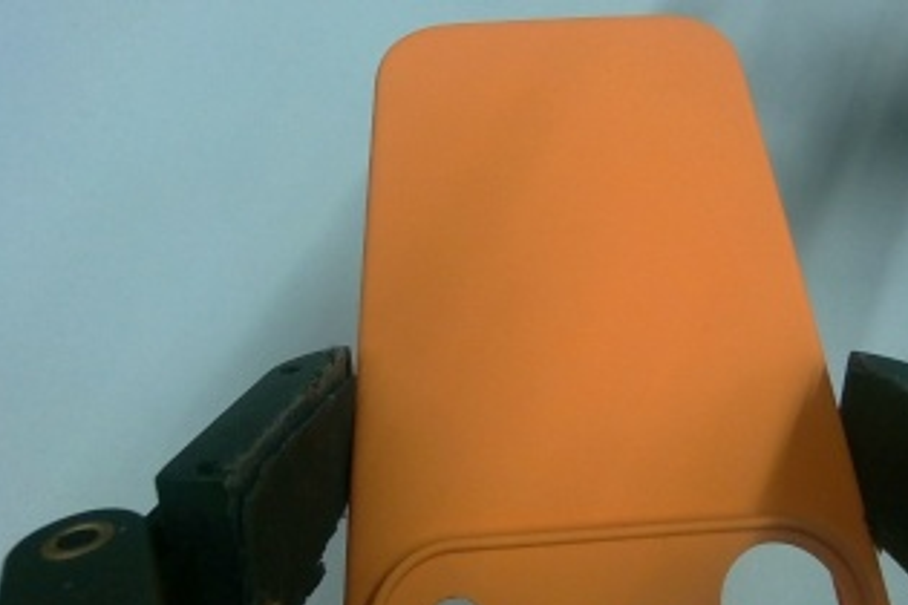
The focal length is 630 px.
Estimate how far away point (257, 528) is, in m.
0.064
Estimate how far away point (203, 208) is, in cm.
22.7
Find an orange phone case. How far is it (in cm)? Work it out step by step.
Pixel: (598, 436)
Endpoints: (358, 354), (820, 354)
Span in the image = 820 - 358 = 462 px
Actual span ~ 6.6 cm
Depth = focal length * actual span / span in the image = 630 * 6.6 / 462 = 9.0 cm
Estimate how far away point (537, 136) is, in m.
0.106
